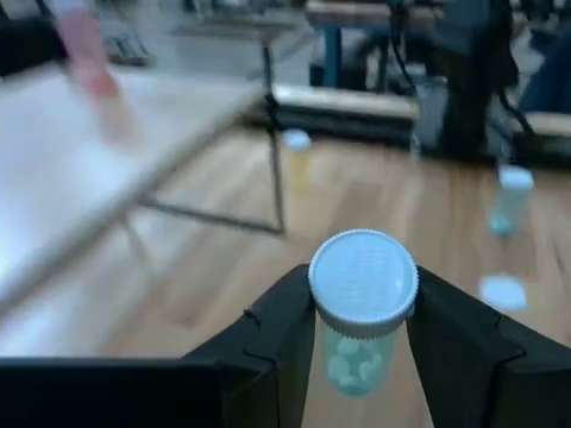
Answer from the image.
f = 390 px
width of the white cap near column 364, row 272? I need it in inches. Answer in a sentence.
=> The white cap near column 364, row 272 is approximately 1.0 inches in width.
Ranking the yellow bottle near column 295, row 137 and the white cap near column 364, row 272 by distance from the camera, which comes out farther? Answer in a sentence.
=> Of the yellow bottle near column 295, row 137 and the white cap near column 364, row 272, the one sitting further away is the yellow bottle.
